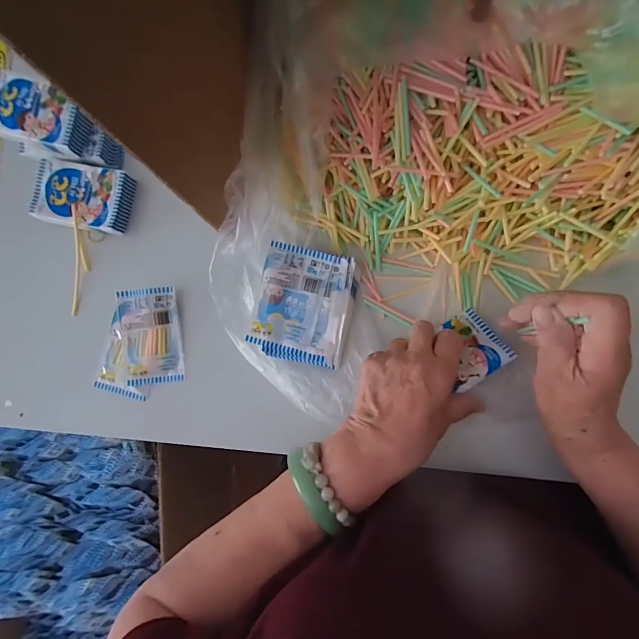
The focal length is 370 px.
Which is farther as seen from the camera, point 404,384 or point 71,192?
point 71,192

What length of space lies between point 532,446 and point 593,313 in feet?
0.472

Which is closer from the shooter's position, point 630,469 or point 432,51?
point 630,469

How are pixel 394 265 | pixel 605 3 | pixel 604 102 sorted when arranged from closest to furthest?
1. pixel 605 3
2. pixel 604 102
3. pixel 394 265

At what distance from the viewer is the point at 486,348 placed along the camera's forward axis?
0.346 meters

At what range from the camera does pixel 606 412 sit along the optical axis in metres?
0.269

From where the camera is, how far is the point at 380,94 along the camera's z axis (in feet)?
1.057

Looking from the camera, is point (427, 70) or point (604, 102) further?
point (427, 70)

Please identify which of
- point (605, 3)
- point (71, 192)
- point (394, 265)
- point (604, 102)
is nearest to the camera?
point (605, 3)

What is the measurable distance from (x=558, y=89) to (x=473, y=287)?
0.171 metres

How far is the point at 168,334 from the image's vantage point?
16.13 inches

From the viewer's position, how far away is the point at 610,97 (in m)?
0.262

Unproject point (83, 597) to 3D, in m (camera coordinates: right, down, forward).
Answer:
(-0.300, 0.354, 0.474)

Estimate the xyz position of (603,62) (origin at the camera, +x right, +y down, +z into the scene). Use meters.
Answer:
(0.195, -0.176, 0.255)

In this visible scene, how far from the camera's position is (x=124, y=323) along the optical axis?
0.407 metres

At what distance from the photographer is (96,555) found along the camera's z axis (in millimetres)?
496

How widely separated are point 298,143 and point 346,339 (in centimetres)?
19.1

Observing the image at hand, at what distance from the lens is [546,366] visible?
282mm

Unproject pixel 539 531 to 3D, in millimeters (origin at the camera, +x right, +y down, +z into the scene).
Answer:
(173, 167, 293)

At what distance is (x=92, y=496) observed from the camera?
0.511 m

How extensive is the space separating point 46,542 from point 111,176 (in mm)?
498

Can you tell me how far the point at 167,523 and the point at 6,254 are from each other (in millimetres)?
411

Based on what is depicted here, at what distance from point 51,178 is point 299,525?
17.79 inches
